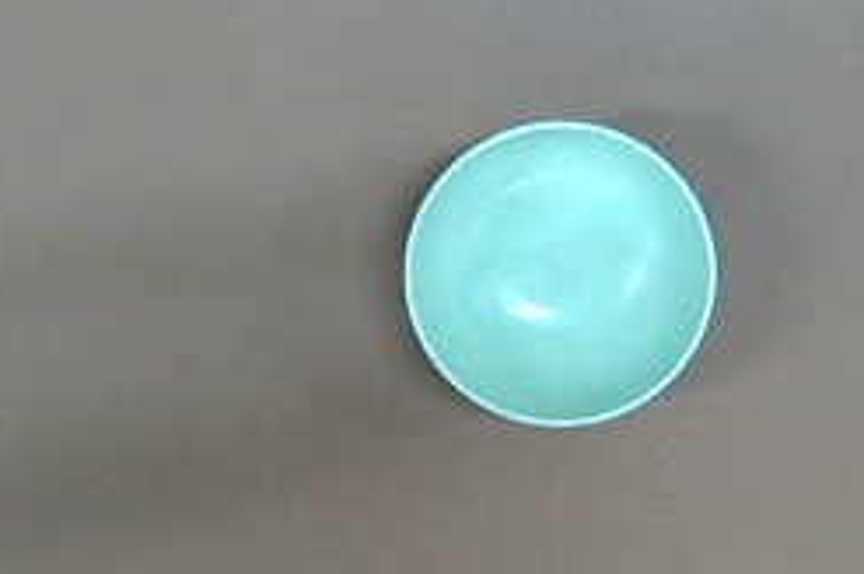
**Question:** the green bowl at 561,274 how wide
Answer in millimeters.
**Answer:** Approximately 139 millimeters.

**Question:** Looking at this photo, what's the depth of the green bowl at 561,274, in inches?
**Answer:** Looks like 25.0 inches.

